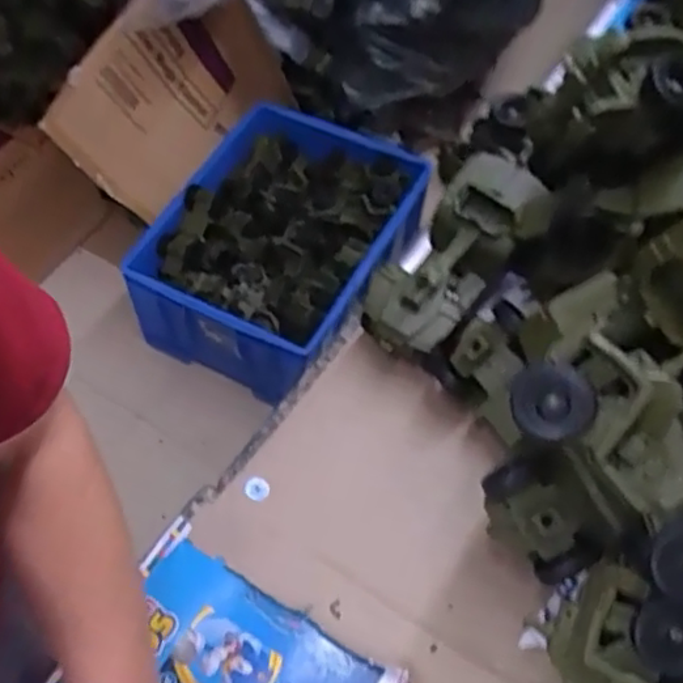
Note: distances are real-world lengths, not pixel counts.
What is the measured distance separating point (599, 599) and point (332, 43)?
4.572 feet

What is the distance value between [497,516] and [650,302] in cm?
16.4

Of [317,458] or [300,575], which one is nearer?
[300,575]

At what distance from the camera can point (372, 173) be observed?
1.532 metres

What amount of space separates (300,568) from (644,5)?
0.715 m

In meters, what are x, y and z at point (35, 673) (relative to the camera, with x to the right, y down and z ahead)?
(-0.214, 0.232, 0.465)

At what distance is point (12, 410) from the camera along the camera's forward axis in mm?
313

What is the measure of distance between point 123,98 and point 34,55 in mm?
491

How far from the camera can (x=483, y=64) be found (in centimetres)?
168.6

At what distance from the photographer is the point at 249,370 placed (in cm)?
143.4

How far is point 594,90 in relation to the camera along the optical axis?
0.553 meters

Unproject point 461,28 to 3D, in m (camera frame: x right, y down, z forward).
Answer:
(0.225, -0.605, 1.624)

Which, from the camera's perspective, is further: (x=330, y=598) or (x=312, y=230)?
(x=312, y=230)

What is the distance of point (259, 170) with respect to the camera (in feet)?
5.097

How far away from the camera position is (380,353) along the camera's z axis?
2.269 ft

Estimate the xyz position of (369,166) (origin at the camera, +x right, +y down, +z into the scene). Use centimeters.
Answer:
(4.5, -32.8, 153.5)

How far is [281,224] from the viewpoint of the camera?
58.50 inches

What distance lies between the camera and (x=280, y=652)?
1.709ft

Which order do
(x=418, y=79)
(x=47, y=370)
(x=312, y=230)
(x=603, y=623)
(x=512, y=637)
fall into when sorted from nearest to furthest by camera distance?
(x=47, y=370), (x=603, y=623), (x=512, y=637), (x=312, y=230), (x=418, y=79)

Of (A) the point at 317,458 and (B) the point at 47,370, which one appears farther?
(A) the point at 317,458

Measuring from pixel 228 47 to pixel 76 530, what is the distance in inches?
53.62

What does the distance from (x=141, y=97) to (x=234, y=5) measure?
23.6cm

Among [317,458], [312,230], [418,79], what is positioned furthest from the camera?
[418,79]
